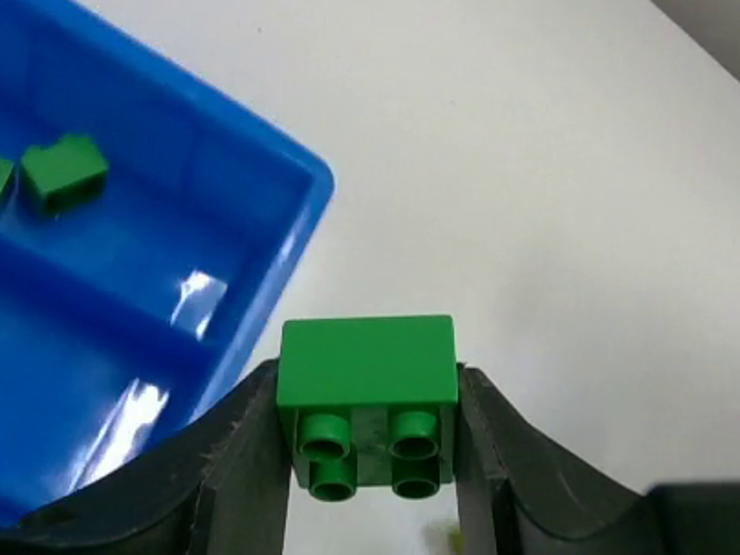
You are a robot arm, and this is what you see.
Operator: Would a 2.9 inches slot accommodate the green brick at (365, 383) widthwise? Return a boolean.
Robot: True
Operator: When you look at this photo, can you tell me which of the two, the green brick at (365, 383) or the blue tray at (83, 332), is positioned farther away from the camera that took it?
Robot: Comparing how far the green brick at (365, 383) and the blue tray at (83, 332) are from the camera, the farther is the blue tray.
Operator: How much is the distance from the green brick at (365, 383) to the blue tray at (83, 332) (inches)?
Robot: The green brick at (365, 383) and the blue tray at (83, 332) sit about 9.5 inches from each other.
